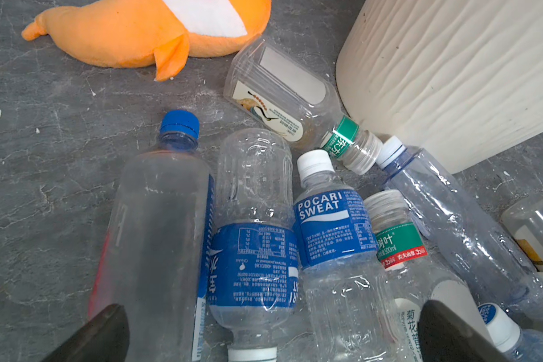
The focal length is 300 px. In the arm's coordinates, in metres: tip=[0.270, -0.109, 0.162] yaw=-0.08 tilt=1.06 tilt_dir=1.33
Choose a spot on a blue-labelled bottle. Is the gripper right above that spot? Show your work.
Blue-labelled bottle: at (252, 269)
Where the gripper would land: (215, 345)
Offset right in the picture: about 0.012 m
Offset up in the picture: about 0.036 m
Picture right, in the arm's axes = (cos(yaw), sin(yaw)) = (cos(-0.08), sin(-0.08)) = (0.997, -0.080)
Picture up, in the arm's axes = (-sin(yaw), cos(yaw)) = (0.080, 0.997)
Move = offset right * picture right + offset up * picture up = 0.012 * (0.997, -0.080) + 0.036 * (0.080, 0.997) = (0.015, 0.035) m
Target = tip + move = (0.270, -0.109) + (0.015, 0.035) = (0.285, -0.074) m
Length of the move = sqrt(0.015^2 + 0.035^2) = 0.038 m
Lined up (within 0.02 m)? 0.038 >= 0.02, so no
